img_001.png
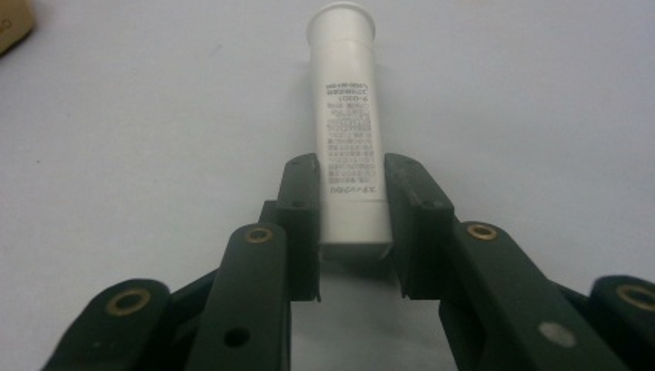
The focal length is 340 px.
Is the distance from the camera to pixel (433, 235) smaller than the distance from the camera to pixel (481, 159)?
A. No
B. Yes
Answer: B
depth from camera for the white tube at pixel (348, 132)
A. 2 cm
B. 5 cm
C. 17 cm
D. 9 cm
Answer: D
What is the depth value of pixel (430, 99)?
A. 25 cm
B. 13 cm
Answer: B
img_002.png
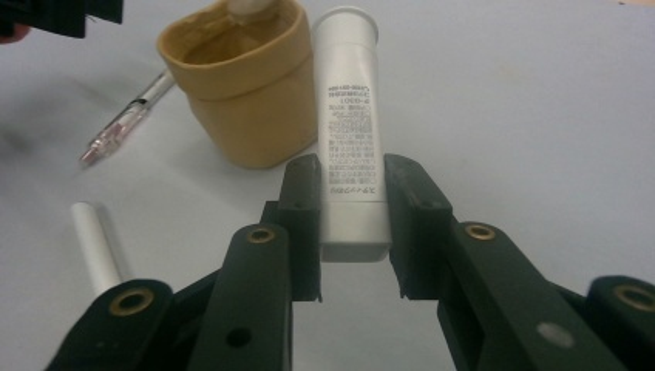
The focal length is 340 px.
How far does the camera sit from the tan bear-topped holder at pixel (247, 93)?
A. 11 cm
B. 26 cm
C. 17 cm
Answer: C
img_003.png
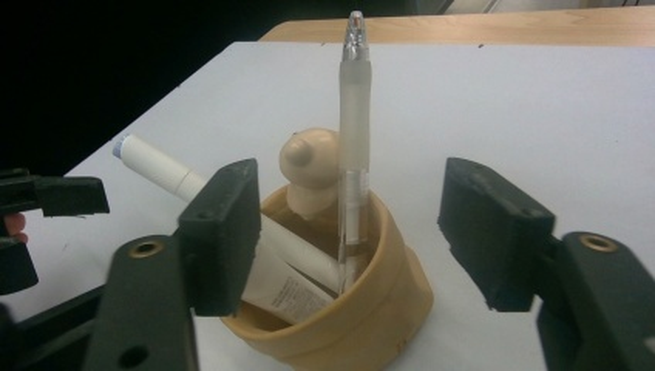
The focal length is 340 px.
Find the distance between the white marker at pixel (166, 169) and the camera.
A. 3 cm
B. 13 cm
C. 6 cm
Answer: B
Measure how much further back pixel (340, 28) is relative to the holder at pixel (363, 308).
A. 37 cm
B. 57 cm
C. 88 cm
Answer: A
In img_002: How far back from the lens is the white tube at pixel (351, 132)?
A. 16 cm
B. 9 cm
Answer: B
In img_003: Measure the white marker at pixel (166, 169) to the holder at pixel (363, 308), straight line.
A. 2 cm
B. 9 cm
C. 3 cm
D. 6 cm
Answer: B
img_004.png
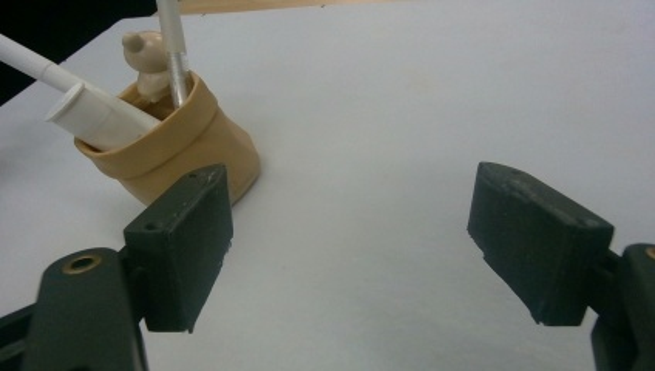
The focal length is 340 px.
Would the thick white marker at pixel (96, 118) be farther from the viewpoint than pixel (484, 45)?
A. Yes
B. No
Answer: B
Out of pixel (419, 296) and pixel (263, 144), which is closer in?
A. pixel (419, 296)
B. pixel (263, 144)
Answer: A
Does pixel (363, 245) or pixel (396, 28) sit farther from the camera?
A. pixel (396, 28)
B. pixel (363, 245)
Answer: A
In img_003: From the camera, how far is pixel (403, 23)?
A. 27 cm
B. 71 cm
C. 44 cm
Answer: C
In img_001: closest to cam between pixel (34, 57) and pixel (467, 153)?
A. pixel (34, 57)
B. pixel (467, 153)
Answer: B
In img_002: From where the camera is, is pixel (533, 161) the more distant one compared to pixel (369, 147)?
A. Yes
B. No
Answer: A
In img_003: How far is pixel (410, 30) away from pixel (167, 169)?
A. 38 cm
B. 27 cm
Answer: A
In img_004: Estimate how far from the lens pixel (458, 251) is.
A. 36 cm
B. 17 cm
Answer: B
